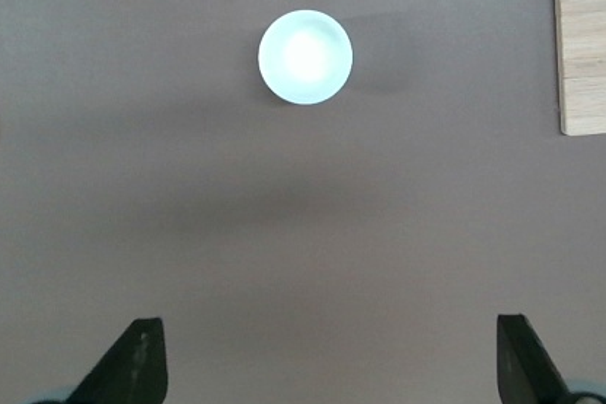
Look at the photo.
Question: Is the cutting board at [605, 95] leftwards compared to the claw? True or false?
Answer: False.

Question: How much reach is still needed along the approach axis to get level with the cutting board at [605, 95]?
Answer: 14.4 inches.

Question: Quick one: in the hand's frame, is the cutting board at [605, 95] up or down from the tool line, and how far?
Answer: Up: 1.6 inches.

